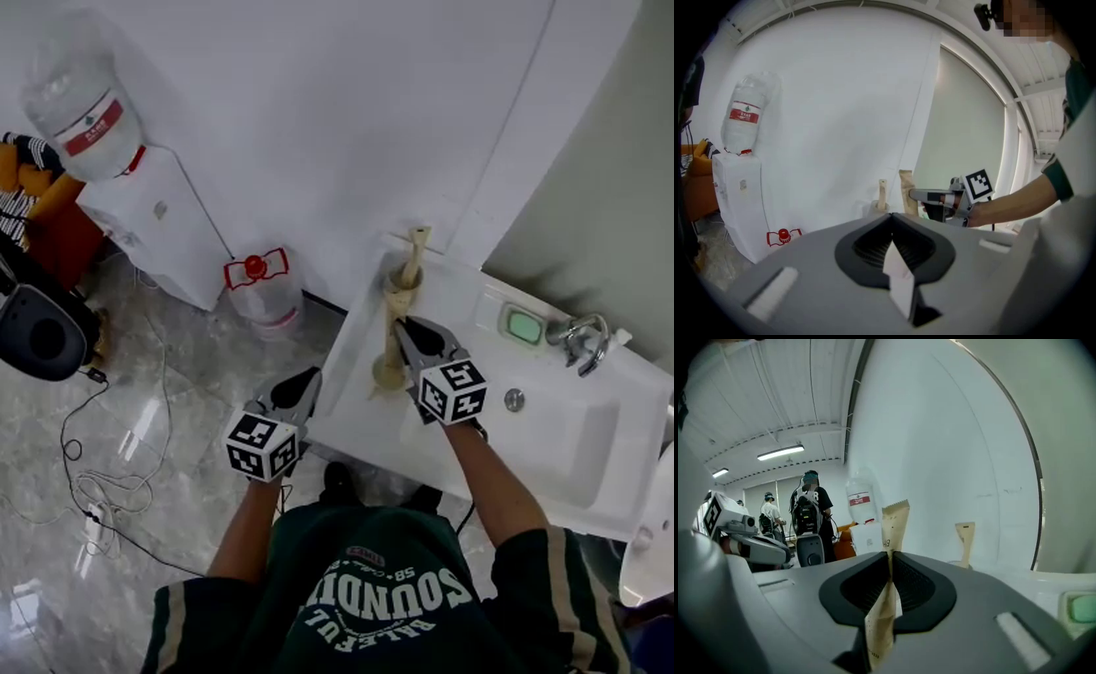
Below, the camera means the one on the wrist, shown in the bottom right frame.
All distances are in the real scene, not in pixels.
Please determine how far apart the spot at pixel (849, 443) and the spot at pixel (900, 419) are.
about 256.2 cm

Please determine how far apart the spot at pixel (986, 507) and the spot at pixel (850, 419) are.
about 254.8 cm

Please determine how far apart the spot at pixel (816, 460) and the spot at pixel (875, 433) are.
about 381.7 cm

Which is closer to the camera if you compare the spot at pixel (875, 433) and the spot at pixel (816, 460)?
the spot at pixel (875, 433)

